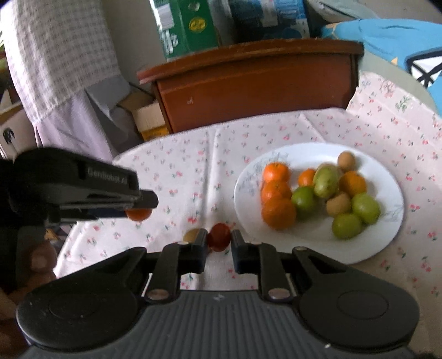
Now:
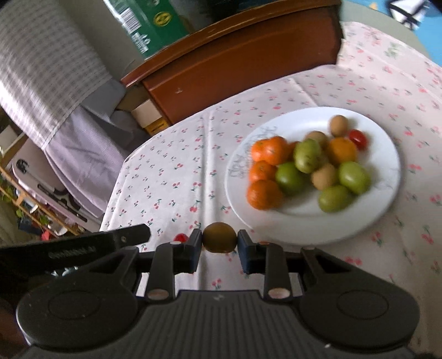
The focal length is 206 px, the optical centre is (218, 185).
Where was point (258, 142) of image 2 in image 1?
[272, 164]
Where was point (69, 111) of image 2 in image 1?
[71, 93]
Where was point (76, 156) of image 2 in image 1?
[65, 142]
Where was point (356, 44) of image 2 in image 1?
[369, 93]
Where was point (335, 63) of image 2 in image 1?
[345, 107]
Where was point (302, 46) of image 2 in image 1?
[317, 86]
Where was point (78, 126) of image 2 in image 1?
[76, 111]
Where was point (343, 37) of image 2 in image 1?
[358, 85]
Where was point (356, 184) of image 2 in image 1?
[369, 214]
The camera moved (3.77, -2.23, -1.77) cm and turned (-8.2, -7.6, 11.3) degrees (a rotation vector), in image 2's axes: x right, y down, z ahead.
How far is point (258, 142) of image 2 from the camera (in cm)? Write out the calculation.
Same point in image 1: (272, 164)
Lens distortion: small
With the camera's turn undone = (272, 164) rotated by (8.2, 7.6, -11.3) degrees = (296, 118)
Disparity in x = 296 − 258 = 38 px
Pixels from centre = 296 − 218 = 78 px
Depth = (focal length × move right − pixels from centre × move ahead) ÷ disparity = (206 × 3.77 − 78 × (-1.77)) ÷ 38 = (776.62 − (-138.06)) ÷ 38 = 914.68 ÷ 38 = 24.1 cm
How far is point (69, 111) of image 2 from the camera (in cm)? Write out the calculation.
Same point in image 1: (71, 93)
Lens distortion: too large to triangulate
Depth by eye ≈ 46.2 cm
